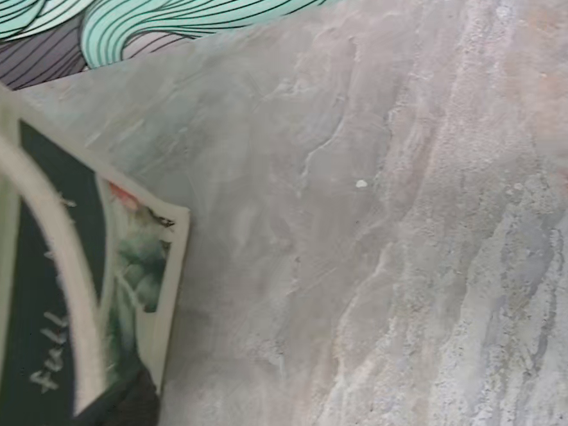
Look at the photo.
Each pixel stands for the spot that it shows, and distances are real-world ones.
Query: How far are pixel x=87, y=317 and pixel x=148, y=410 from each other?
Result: around 15.3cm
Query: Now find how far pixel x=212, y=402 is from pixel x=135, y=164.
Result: around 24.1cm
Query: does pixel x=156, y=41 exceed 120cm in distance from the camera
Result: no
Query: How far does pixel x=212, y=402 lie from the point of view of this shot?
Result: around 31.8cm
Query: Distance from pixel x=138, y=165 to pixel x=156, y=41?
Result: around 20.2cm
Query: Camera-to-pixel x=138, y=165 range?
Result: around 46.5cm
